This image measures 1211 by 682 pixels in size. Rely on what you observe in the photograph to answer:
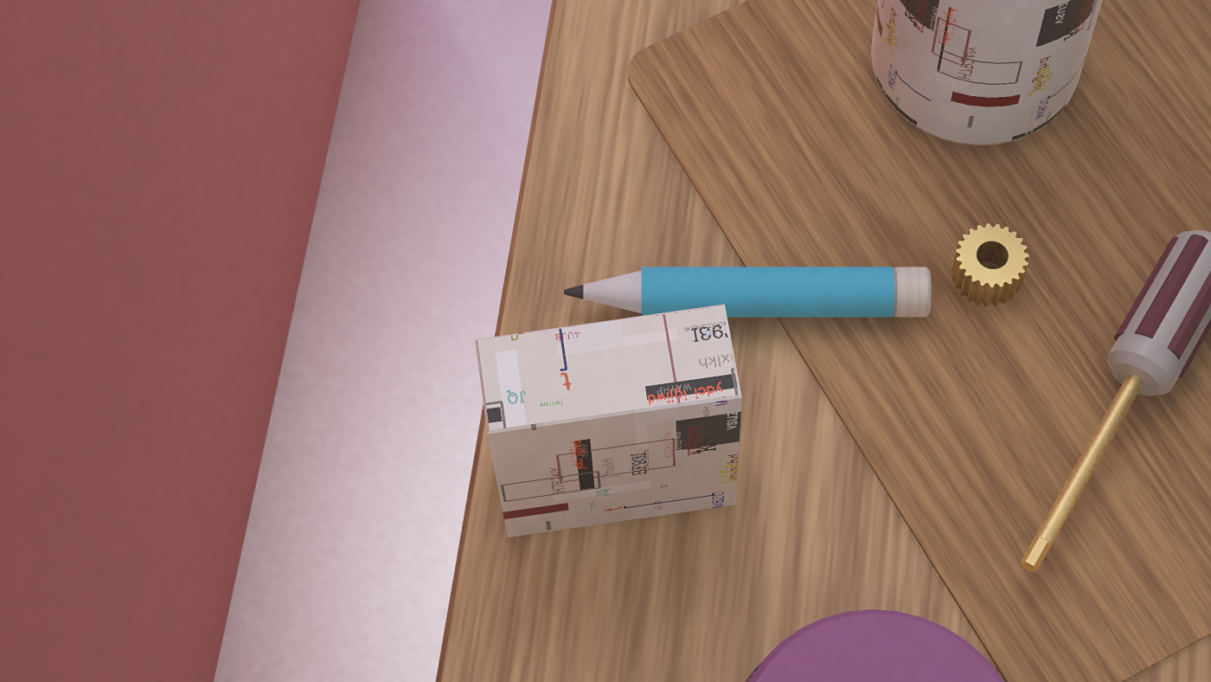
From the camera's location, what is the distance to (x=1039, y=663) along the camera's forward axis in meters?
0.700

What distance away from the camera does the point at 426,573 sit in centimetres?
138.3

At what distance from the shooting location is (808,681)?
594 millimetres

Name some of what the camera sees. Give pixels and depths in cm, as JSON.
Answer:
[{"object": "box", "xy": [612, 419], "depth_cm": 65.1}, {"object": "gear", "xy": [996, 253], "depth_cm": 75.4}]

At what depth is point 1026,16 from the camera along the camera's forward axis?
0.706m

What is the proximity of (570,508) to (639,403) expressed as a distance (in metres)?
0.072

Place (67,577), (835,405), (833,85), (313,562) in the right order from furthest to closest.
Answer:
(313,562)
(67,577)
(833,85)
(835,405)

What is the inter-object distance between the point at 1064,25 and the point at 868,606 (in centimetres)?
19.7

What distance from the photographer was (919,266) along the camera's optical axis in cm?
76.1

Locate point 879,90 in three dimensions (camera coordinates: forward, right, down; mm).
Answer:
(792, 97, -89)

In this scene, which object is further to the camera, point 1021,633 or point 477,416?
point 477,416

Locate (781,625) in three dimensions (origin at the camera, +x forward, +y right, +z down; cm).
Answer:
(71.0, 5.6, 9.0)

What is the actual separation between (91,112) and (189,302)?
0.215 m

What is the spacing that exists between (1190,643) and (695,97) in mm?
254

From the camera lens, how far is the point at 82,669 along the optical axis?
109.2 cm

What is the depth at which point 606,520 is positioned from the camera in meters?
0.723

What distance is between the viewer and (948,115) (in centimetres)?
76.3

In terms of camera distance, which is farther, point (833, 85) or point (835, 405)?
point (833, 85)
